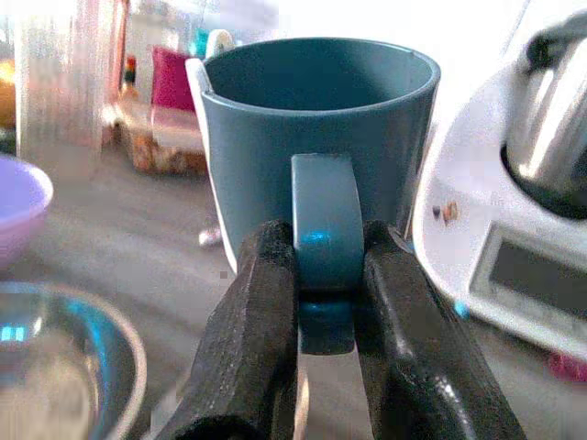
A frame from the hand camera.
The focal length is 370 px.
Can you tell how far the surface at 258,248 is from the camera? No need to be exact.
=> About 8cm
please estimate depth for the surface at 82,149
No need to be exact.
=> About 40cm
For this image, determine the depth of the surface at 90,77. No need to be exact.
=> About 38cm
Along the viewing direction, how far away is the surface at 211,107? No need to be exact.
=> About 10cm
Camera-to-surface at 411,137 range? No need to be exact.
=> About 11cm
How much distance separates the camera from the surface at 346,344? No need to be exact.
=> About 9cm
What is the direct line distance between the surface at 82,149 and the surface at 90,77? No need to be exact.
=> About 8cm
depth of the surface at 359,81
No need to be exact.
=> About 16cm
